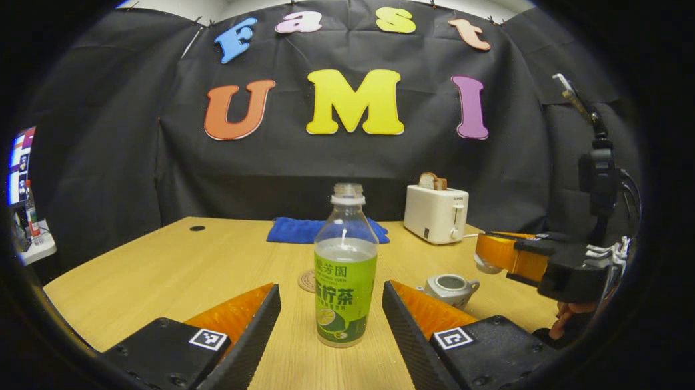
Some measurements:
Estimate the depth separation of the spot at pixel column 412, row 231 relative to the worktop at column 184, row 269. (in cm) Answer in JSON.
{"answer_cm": 32.7}

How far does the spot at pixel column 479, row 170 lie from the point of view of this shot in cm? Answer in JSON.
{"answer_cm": 70.3}

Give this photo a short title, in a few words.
Bottle between gripper fingers on table

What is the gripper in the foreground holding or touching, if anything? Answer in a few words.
Nothing; its fingers are open

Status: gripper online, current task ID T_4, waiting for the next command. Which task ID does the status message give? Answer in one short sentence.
The current task ID is T_4.

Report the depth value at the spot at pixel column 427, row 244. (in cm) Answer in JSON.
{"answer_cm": 50.7}

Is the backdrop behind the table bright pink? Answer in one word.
No

